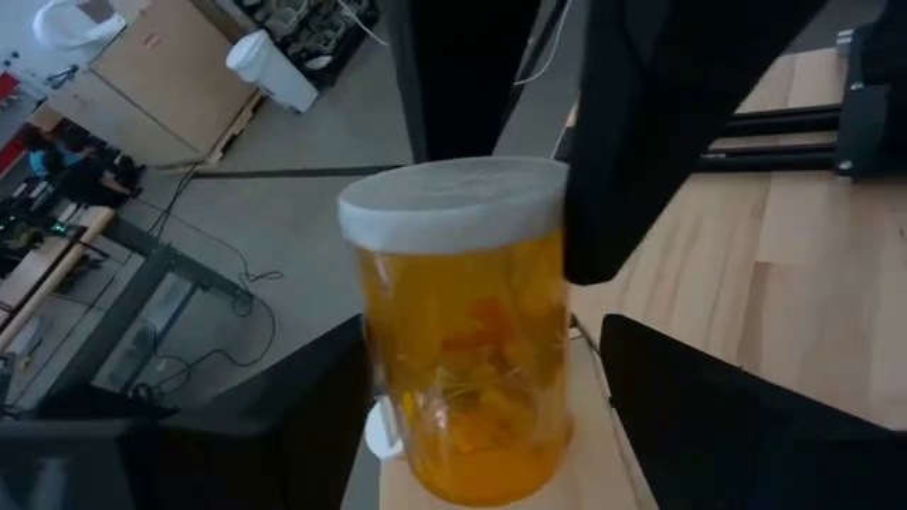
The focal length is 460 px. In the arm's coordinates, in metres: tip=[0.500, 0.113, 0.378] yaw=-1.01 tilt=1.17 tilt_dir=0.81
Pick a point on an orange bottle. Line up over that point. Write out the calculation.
Orange bottle: at (468, 354)
Going straight down, the gripper lands at: (498, 338)
Error right in the image ~ 0.006 m, ignoring height (the point only appears left of the landing spot because of the viewpoint)
Error up in the image ~ -0.020 m
Image right, in the arm's axes = (cos(yaw), sin(yaw)) = (cos(-1.01), sin(-1.01)) = (0.532, -0.847)
Image up, in the arm's axes = (-sin(yaw), cos(yaw)) = (0.847, 0.532)
Move = error right * image right + error up * image up = 0.006 * (0.532, -0.847) + (-0.020) * (0.847, 0.532) = (-0.014, -0.016) m
New position = tip + move = (0.500, 0.113) + (-0.014, -0.016) = (0.486, 0.097) m
Length of the move = sqrt((-0.014)**2 + (-0.016)**2) = 0.021 m
Lined up before the move (within 0.02 m)? 0.021 >= 0.02, so no
